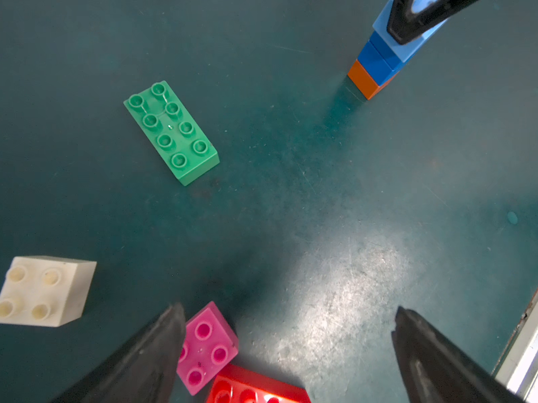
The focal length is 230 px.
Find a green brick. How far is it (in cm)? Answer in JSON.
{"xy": [173, 132], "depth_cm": 15.4}
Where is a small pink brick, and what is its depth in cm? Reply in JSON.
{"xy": [211, 343], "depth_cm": 13.2}
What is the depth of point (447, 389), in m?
0.065
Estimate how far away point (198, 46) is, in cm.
18.7
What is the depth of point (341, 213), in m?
0.183
